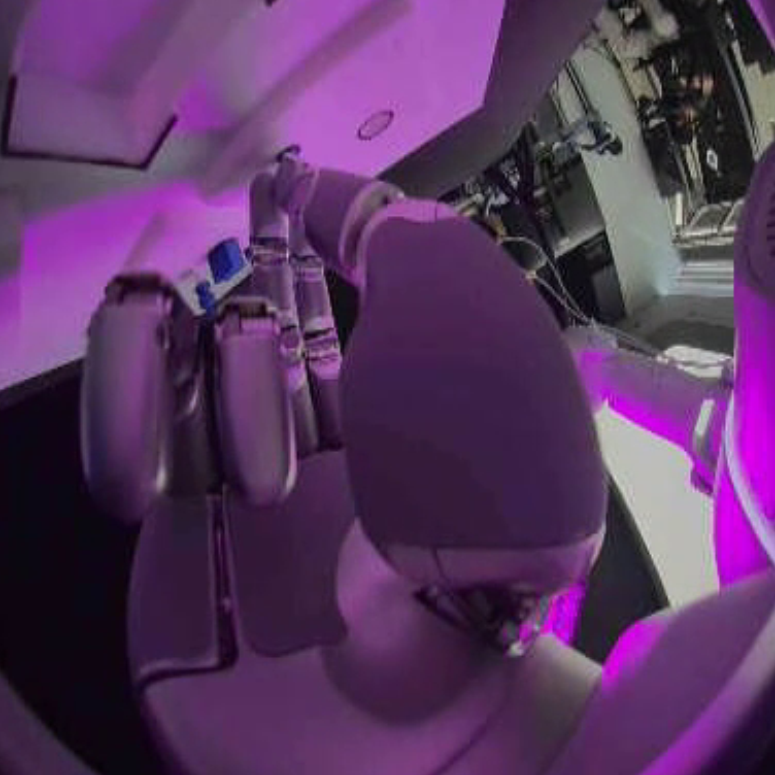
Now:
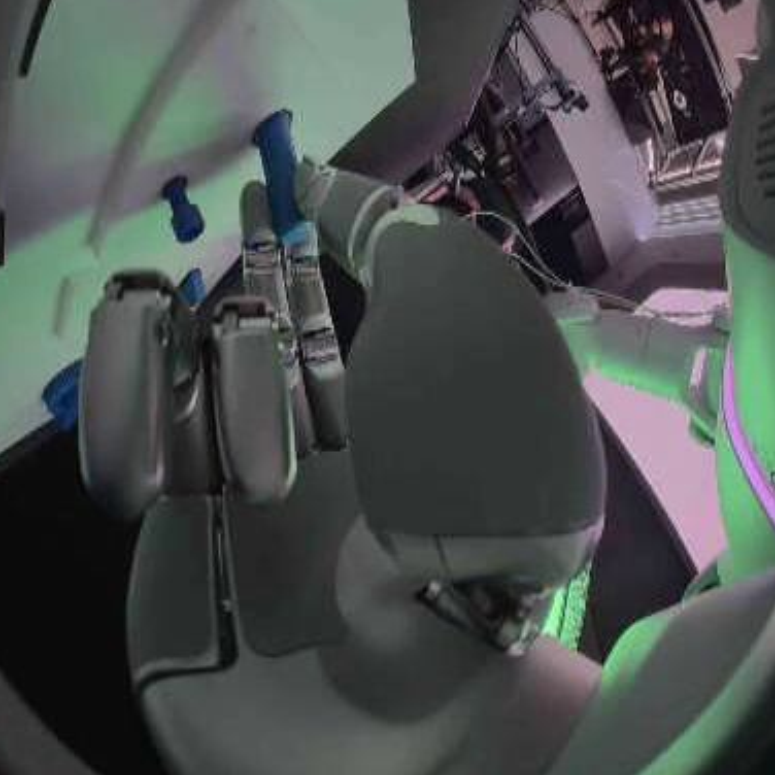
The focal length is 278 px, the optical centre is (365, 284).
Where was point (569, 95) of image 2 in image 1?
[604, 138]
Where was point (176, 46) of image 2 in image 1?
[332, 33]
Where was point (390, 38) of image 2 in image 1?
[474, 69]
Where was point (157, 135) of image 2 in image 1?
[293, 104]
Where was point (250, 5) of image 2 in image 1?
[394, 19]
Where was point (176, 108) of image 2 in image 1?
[316, 86]
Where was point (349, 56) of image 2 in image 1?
[441, 78]
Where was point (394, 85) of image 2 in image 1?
[461, 108]
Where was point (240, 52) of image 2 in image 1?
[375, 55]
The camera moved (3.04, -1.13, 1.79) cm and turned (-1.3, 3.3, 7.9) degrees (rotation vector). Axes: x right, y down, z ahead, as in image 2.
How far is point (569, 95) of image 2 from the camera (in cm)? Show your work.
Match in image 1: (604, 138)
Lens distortion: too large to triangulate
Depth by eye ≈ 102.1 cm
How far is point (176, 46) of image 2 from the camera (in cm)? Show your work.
Match in image 1: (332, 33)
Lens distortion: too large to triangulate
Depth by eye ≈ 5.8 cm
